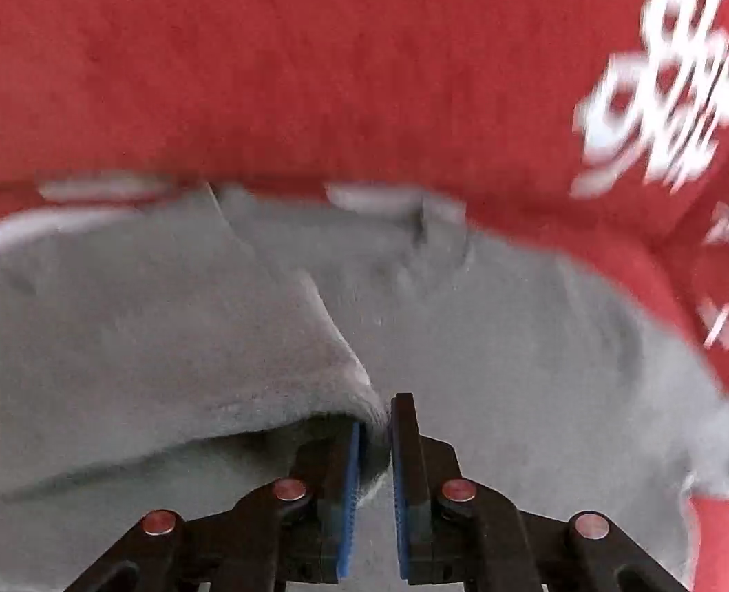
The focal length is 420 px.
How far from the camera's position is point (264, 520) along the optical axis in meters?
0.067

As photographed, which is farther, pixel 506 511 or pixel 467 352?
pixel 467 352

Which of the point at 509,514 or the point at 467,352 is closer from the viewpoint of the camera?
the point at 509,514

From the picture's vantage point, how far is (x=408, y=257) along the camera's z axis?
238 mm

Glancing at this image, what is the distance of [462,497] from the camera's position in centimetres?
7.2

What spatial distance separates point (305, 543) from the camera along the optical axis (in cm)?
6.7

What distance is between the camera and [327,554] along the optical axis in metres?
0.065

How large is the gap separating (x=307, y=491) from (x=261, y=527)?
13mm

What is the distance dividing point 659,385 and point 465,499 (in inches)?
9.58

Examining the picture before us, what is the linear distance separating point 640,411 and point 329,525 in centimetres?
23.3

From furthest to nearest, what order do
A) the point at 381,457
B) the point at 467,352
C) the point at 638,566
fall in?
the point at 467,352 > the point at 381,457 > the point at 638,566

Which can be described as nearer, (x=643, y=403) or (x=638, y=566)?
(x=638, y=566)

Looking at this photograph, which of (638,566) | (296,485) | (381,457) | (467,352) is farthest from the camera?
(467,352)

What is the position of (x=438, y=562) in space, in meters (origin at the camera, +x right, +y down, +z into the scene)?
(0.013, 0.048, 0.064)

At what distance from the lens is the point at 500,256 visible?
258 millimetres

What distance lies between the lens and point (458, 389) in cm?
19.9

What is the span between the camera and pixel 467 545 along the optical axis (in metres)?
0.065

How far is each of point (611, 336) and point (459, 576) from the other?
231 mm

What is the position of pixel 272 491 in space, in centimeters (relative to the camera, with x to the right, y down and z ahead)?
(-1.8, 3.8, 7.5)

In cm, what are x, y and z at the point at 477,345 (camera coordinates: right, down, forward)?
(6.0, 2.6, 21.6)

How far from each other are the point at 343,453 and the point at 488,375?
0.136m

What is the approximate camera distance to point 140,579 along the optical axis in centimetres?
5.1

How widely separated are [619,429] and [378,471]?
0.178 metres
